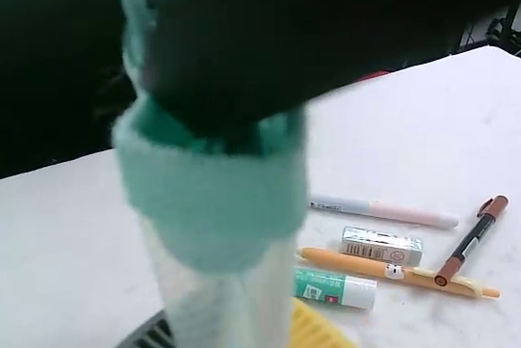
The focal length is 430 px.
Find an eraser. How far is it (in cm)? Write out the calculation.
Position in the image: (382, 245)
Edges: (341, 239), (422, 254)
Apparent size = sqrt((422 - 341)^2 + (254 - 239)^2) = 82 px
True size: about 6.0 cm
Depth = focal length * true size / apparent size = 430 * 6.0 / 82 = 31.5 cm
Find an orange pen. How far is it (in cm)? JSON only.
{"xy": [398, 274], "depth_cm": 31.7}
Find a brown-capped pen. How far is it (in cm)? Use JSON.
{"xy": [470, 241], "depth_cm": 32.8}
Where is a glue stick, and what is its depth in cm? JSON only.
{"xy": [335, 288], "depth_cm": 29.6}
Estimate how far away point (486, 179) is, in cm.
41.4
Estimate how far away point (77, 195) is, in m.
0.417
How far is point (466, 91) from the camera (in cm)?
57.4
